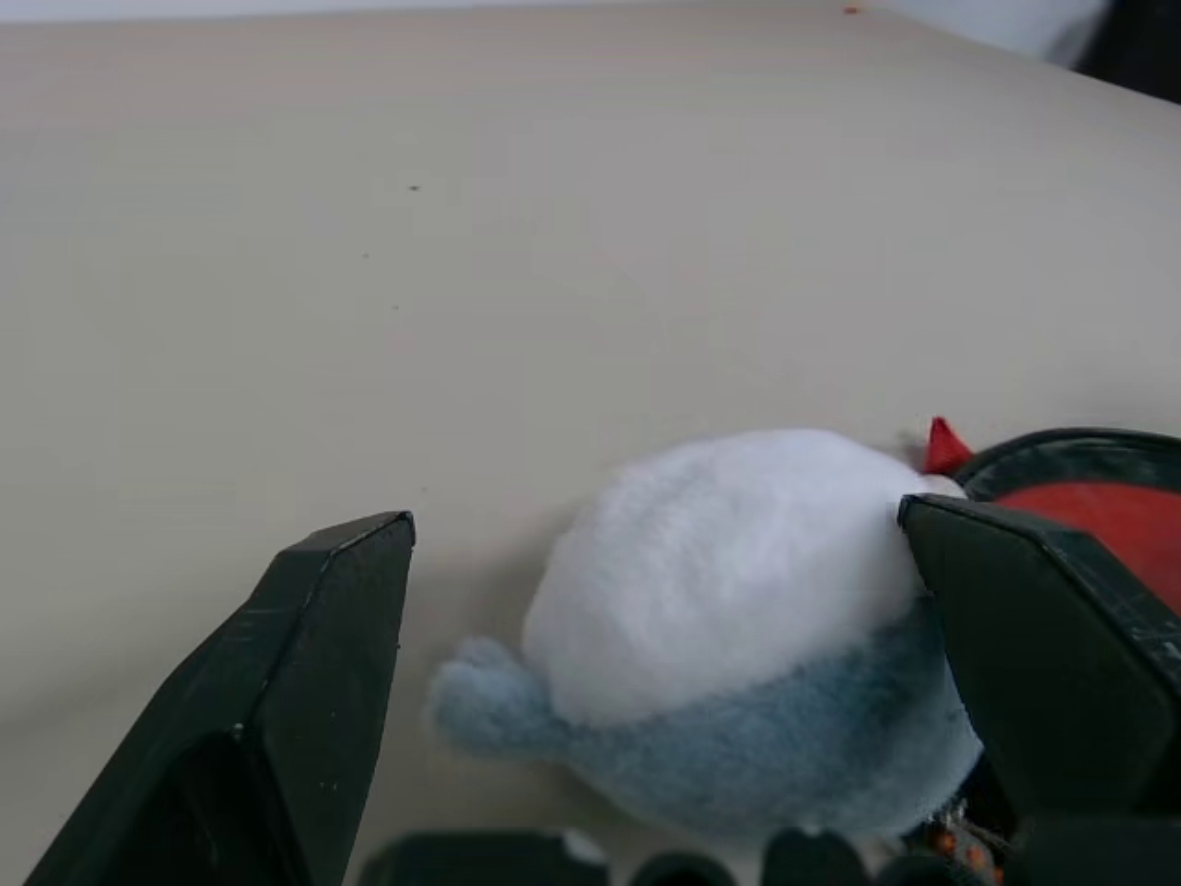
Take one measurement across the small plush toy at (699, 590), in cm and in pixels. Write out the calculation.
Actual span ≈ 5.2 cm
Endpoints: (695, 444), (706, 835)
Span in pixels = √((706 − 695)² + (835 − 444)²) = 391 px
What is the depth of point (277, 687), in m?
0.06
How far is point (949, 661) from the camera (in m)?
0.09
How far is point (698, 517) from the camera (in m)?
0.09
